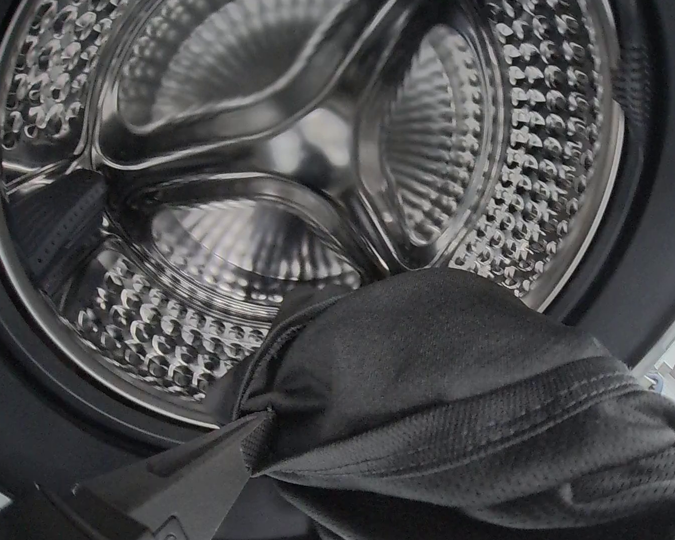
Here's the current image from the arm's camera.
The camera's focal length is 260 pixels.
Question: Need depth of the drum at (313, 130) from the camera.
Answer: 25.0 cm

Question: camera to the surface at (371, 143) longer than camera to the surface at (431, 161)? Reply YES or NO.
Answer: NO

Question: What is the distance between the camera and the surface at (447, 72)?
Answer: 25.6 cm

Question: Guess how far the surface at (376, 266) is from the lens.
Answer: 37.4 cm

